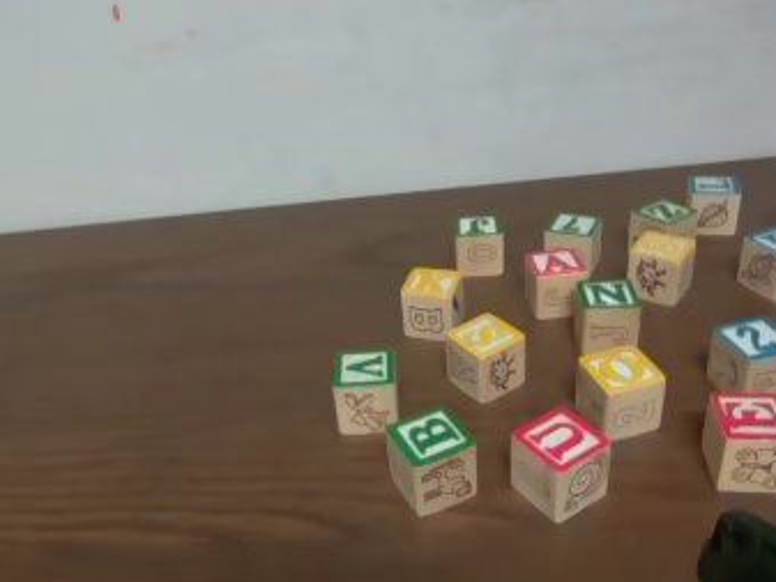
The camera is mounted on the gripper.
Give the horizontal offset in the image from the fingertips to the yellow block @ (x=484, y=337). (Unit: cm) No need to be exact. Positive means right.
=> 8
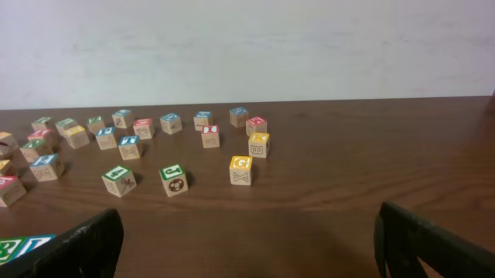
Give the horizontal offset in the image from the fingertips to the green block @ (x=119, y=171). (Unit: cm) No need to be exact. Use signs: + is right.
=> -18
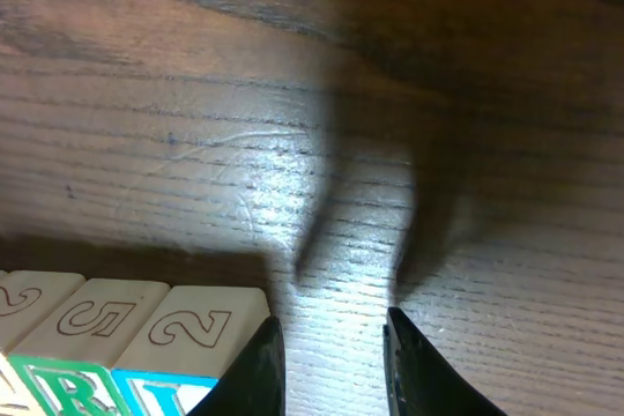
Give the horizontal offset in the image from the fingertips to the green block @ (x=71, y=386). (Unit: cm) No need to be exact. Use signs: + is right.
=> -6
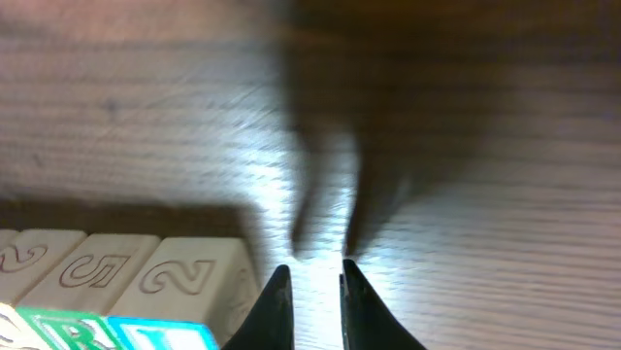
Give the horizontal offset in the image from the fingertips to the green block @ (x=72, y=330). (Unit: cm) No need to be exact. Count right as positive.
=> -7
